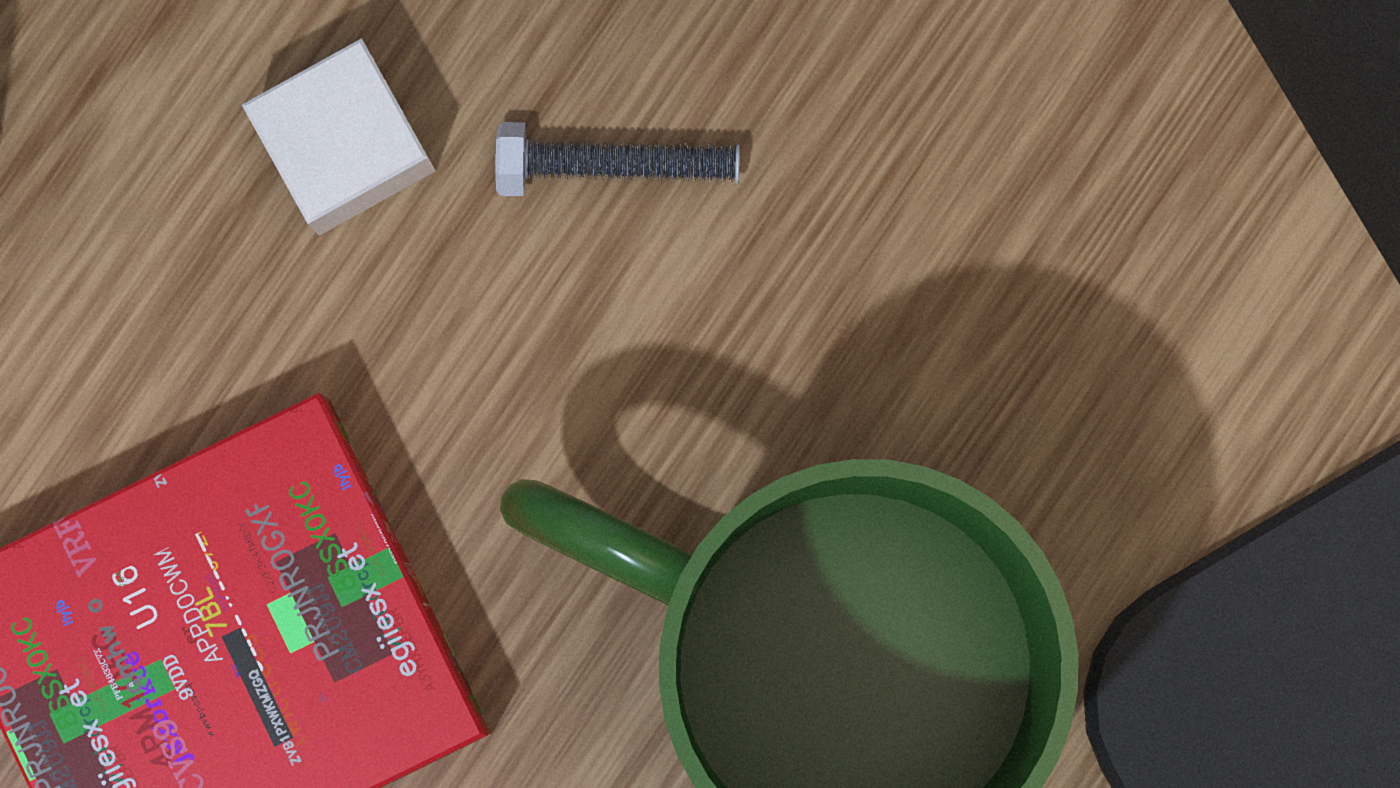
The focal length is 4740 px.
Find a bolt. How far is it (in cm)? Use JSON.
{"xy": [602, 161], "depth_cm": 91.9}
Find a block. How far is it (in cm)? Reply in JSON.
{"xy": [338, 137], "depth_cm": 90.2}
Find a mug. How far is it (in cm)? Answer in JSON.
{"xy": [845, 630], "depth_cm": 91.8}
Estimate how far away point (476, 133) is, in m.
0.93
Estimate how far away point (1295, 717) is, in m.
0.91
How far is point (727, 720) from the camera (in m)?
0.92
